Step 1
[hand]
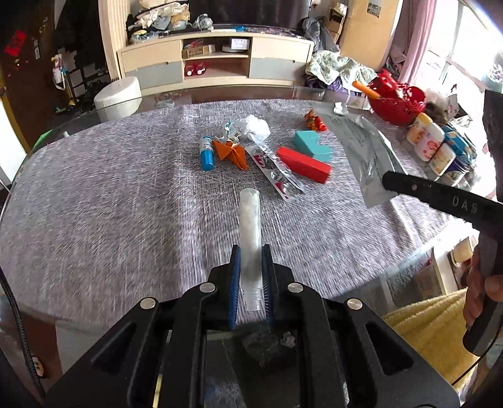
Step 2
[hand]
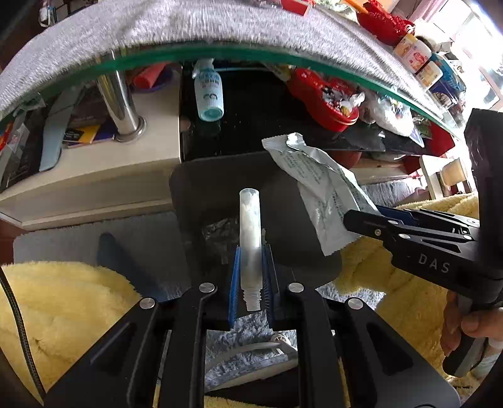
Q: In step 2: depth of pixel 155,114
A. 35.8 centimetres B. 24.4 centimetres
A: B
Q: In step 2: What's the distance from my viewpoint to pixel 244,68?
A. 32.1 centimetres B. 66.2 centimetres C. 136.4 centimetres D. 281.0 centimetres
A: A
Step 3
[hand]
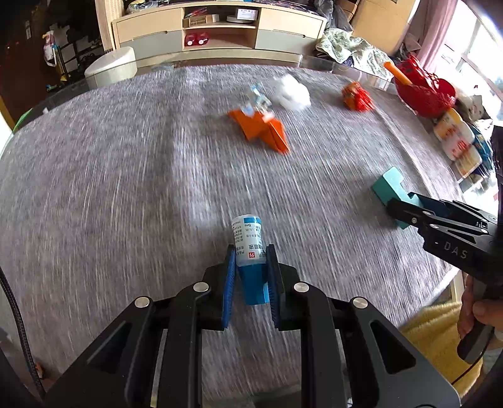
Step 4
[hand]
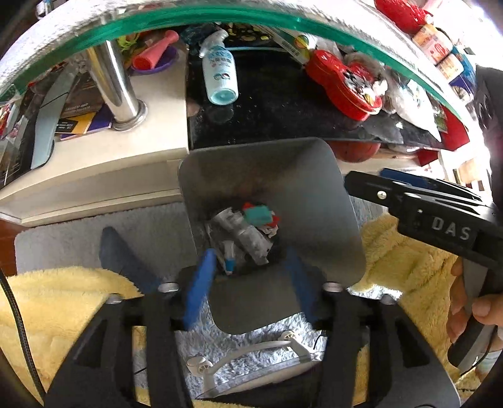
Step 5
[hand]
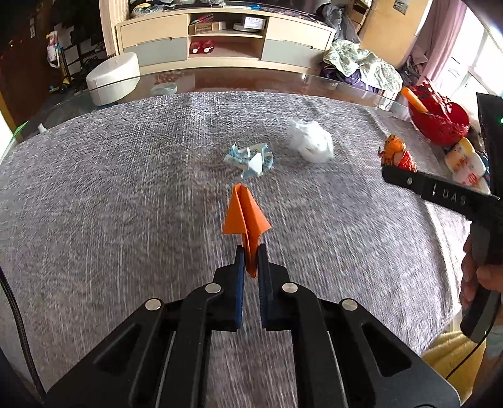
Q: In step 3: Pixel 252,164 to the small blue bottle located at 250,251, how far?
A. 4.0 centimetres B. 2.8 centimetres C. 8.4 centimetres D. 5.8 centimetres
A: C
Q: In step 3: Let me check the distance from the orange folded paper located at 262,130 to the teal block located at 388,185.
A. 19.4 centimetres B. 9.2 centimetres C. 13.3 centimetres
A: C
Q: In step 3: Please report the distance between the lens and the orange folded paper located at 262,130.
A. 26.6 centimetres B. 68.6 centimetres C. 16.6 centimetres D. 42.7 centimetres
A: C
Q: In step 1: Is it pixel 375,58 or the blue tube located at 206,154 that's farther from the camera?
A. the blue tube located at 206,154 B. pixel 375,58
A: B
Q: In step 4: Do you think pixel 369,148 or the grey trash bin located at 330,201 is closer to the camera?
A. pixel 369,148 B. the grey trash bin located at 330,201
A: B
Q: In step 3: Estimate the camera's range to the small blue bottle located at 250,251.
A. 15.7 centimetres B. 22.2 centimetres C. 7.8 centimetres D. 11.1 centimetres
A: D
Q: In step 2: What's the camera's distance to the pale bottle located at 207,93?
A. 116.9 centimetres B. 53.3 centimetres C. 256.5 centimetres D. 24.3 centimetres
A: D
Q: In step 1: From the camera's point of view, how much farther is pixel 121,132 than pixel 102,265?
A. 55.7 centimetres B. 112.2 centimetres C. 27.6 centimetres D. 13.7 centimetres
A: D
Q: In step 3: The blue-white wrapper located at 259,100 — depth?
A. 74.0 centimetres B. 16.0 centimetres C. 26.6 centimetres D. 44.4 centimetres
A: B
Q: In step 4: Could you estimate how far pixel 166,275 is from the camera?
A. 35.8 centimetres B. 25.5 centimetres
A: A
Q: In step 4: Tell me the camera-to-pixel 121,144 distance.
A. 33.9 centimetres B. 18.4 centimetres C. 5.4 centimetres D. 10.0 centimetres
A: B
